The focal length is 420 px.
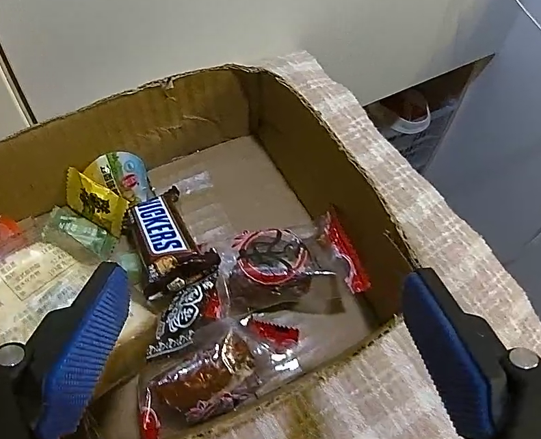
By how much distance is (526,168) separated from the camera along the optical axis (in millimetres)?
622

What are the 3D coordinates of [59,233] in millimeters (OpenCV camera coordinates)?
(-122, 11, 223)

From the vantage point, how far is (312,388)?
209 mm

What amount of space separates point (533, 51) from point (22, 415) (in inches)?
27.15

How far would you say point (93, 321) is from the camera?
92 mm

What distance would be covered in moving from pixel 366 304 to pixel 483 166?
0.61 m

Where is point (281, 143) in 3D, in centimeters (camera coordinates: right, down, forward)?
(0.7, -4.7, 25.9)

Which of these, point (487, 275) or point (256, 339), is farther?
point (487, 275)

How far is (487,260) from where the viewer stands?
247mm

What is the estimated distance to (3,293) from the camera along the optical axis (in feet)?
0.52

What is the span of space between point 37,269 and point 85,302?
105 millimetres

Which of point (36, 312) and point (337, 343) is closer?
point (36, 312)

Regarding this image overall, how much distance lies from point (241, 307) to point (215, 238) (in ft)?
0.20

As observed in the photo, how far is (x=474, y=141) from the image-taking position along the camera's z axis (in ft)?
2.33

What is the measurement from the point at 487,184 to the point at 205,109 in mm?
653

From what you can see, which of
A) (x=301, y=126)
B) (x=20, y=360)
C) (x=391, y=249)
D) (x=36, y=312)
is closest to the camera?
(x=20, y=360)

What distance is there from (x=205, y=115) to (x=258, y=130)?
0.134 ft

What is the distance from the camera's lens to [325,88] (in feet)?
1.03

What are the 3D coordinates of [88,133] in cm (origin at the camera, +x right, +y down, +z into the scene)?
(-10.6, -4.8, 22.5)

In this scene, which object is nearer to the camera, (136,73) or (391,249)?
(391,249)

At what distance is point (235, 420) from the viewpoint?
142mm

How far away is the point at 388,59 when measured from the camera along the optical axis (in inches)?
17.43

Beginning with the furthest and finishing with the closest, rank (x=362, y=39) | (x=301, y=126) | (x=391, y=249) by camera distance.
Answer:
(x=362, y=39) > (x=301, y=126) > (x=391, y=249)
